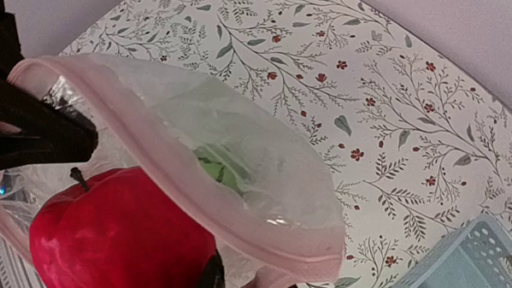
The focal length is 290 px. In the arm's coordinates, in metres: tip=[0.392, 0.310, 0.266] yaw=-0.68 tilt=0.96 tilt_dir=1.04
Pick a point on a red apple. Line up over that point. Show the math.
Red apple: at (120, 255)
Where the gripper would land: (289, 259)
Error right in the picture ≈ -0.037 m
Error up in the picture ≈ 0.001 m
Picture right, in the arm's axes = (cos(yaw), sin(yaw)) = (cos(-0.68), sin(-0.68)) = (0.778, -0.629)
Picture up, in the arm's axes = (-sin(yaw), cos(yaw)) = (0.629, 0.778)
Move = error right × picture right + error up × picture up = -0.037 × (0.778, -0.629) + 0.001 × (0.629, 0.778) = (-0.028, 0.024) m
New position = tip + move = (0.392, 0.310) + (-0.028, 0.024) = (0.364, 0.334) m
Distance to move = √((-0.028)² + 0.024²) = 0.037 m
Lined up before moving (within 0.02 m)? 0.037 ≥ 0.02, so no
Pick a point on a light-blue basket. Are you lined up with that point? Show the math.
Light-blue basket: at (463, 279)
Where the gripper would land: (289, 259)
Error right in the picture ≈ 0.217 m
Error up in the picture ≈ -0.064 m
Picture right, in the arm's axes = (cos(yaw), sin(yaw)) = (cos(-0.68), sin(-0.68)) = (0.778, -0.629)
Picture up, in the arm's axes = (-sin(yaw), cos(yaw)) = (0.629, 0.778)
Move = error right × picture right + error up × picture up = 0.217 × (0.778, -0.629) + (-0.064) × (0.629, 0.778) = (0.129, -0.186) m
New position = tip + move = (0.392, 0.310) + (0.129, -0.186) = (0.521, 0.124) m
Distance to move = √(0.129² + (-0.186)²) = 0.226 m
Lined up (within 0.02 m)? 0.226 ≥ 0.02, so no
